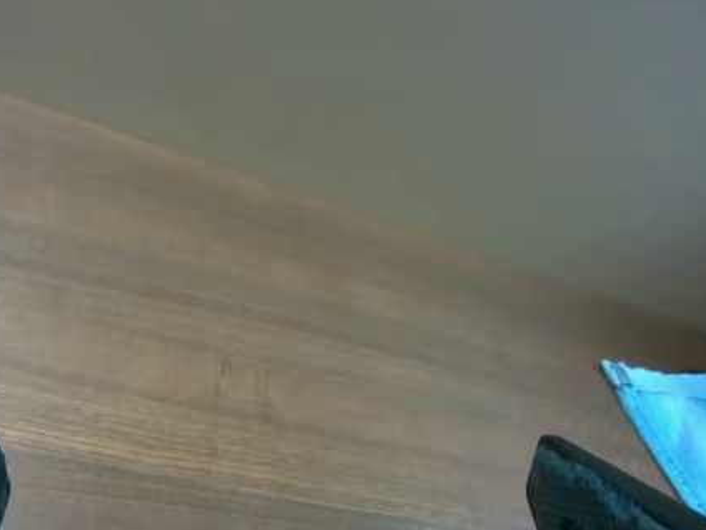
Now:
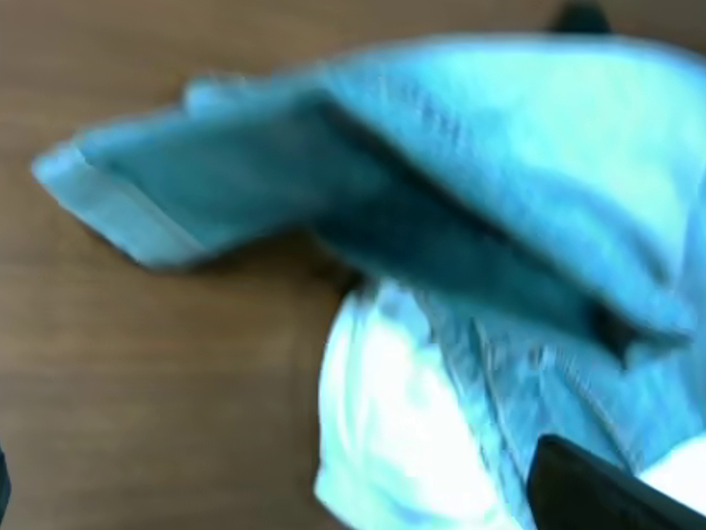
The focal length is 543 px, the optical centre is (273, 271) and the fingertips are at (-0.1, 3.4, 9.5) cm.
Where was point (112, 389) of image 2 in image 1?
[258, 505]
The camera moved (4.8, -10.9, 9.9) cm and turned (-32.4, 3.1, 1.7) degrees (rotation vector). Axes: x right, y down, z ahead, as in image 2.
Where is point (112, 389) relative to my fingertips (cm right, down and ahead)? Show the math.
In image 1: (258, 505)
Lens distortion: small
With the camera's turn undone = (258, 505) rotated by (32.4, -3.1, -1.7) degrees = (232, 185)
Shift in y = 185 - 389 = -204 px
Pixels from centre = 185 - 271 = -86 px
Depth = (focal length * move down - pixels from centre * move ahead) / shift = (543 * (-10.9) - (-86) * 9.9) / (-204) = (-5918.7 - (-851.4)) / (-204) = -5067.3 / (-204) = 24.8 cm
Right of the camera = (x - centre x) * depth / focal length = (112 - 273) * 24.8 / 543 = -7.4 cm
Down from the camera = (y - centre y) * depth / focal length = (389 - 271) * 24.8 / 543 = 5.4 cm
Offset = (right, down, depth) - fingertips = (-7.4, 5.4, 24.8) - (-0.1, 3.4, 9.5) = (-7.3, 2.0, 15.3) cm
Between the fingers? no
